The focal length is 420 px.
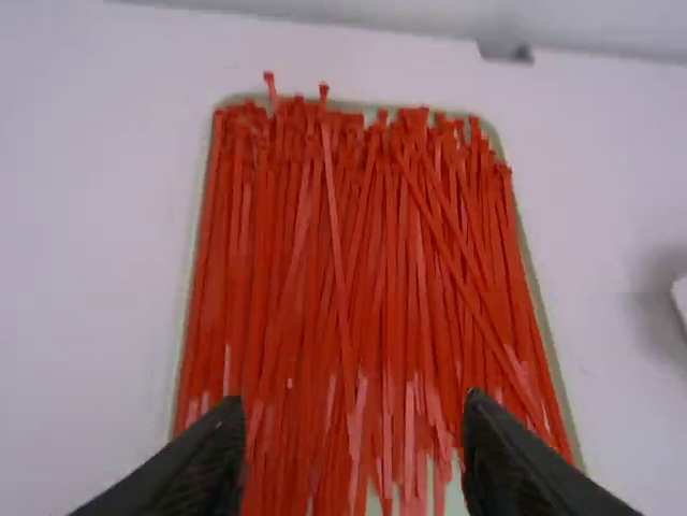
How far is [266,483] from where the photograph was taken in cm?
24.1

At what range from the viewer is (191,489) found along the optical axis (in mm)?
64

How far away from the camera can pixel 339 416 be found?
26.5cm

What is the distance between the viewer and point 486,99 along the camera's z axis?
43.8 centimetres

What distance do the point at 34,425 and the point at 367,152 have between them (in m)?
0.30

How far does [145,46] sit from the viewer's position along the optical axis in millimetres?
394

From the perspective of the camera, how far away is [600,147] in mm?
431

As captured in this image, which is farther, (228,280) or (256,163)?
(256,163)

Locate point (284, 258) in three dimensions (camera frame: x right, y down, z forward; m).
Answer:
(-0.049, -0.003, 0.305)

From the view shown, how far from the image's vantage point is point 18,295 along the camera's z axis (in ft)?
0.89

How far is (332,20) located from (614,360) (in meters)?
0.44

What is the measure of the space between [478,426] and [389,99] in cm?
38.4

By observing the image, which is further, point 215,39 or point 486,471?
point 215,39

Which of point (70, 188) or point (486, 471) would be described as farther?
point (70, 188)

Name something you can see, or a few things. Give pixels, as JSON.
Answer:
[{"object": "red cable ties", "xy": [360, 280]}]

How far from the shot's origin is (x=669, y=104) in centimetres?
48.4

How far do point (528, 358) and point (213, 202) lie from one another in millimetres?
261

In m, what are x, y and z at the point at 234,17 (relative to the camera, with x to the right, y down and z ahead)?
(-0.124, -0.255, 0.434)
